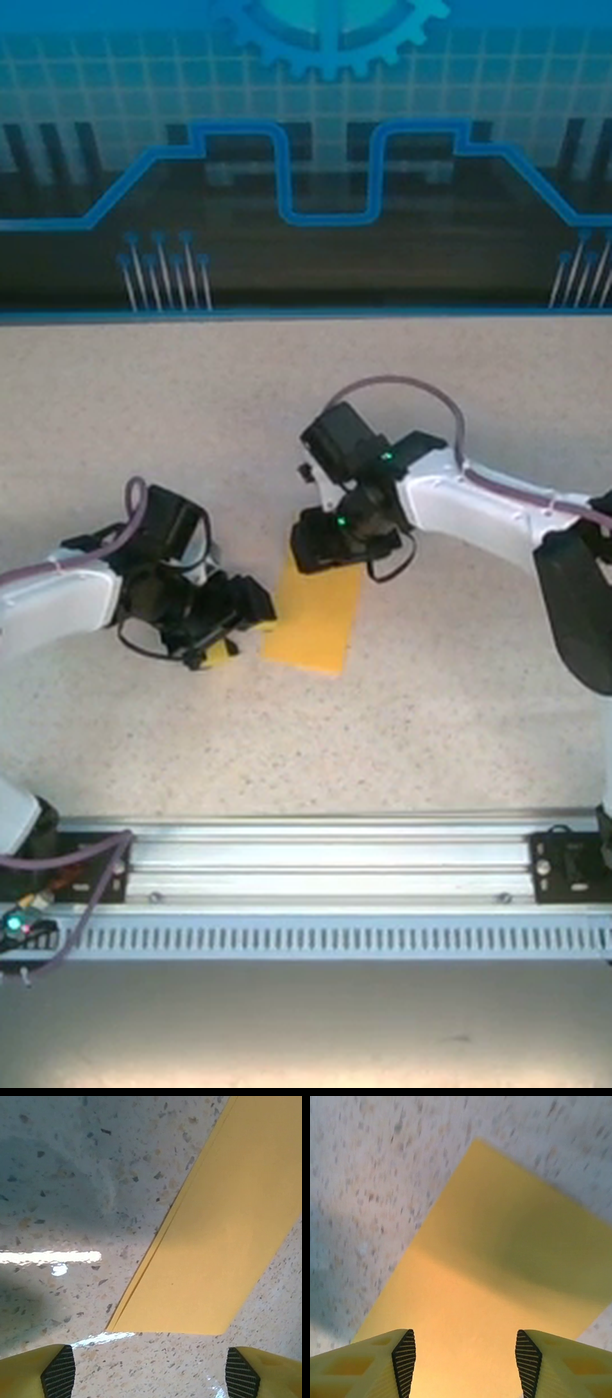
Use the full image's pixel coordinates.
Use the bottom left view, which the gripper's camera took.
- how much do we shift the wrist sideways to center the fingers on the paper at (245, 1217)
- About 0.045 m right, I think.
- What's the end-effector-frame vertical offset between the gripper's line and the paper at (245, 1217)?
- Nudge it 0.026 m up.
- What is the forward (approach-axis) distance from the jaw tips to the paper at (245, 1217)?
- Around 0.064 m to go.
